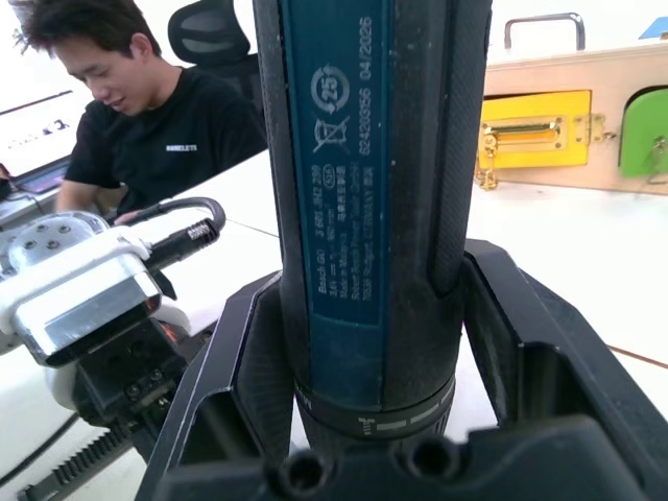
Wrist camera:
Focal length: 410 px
[INFO] shallower of the person @ (146, 114) and the point at (493, 193): point at (493, 193)
[INFO] nearer of the point at (80, 263) and the point at (510, 152): point at (80, 263)
[INFO] the point at (312, 433) camera distance (meters): 0.093
[INFO] larger camera distance the point at (488, 343) or the point at (80, 71): point at (80, 71)
[INFO] the point at (438, 314) observed depth (meters): 0.073
[INFO] distance between the person @ (146, 114) and the point at (438, 314) (meters): 0.969
